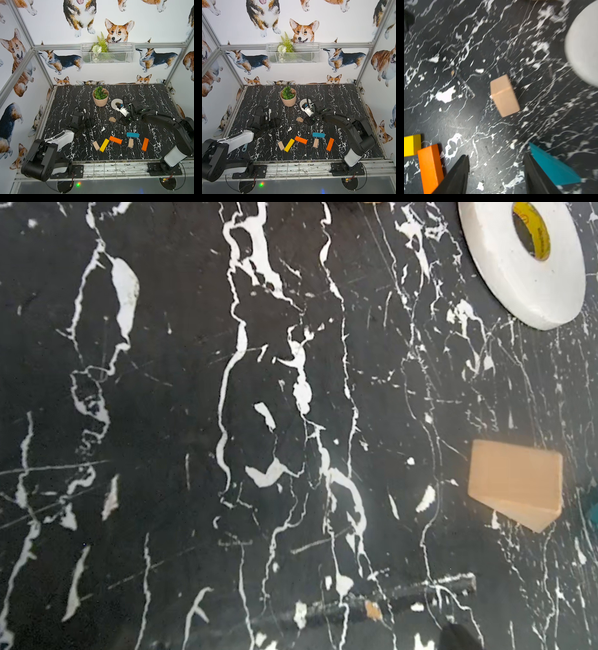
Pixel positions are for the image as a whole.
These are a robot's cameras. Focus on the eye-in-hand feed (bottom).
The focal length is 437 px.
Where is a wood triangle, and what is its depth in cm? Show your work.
Position in the image: (514, 480)
Edges: (511, 518), (521, 445)
Apparent size = sqrt((521 - 511)**2 + (518 - 445)**2) = 74 px
True size ~ 3.4 cm
Distance = focal length * true size / apparent size = 437 * 3.4 / 74 = 20.1 cm
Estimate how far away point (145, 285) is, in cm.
15.3
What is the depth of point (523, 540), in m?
0.225
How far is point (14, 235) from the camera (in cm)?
13.5
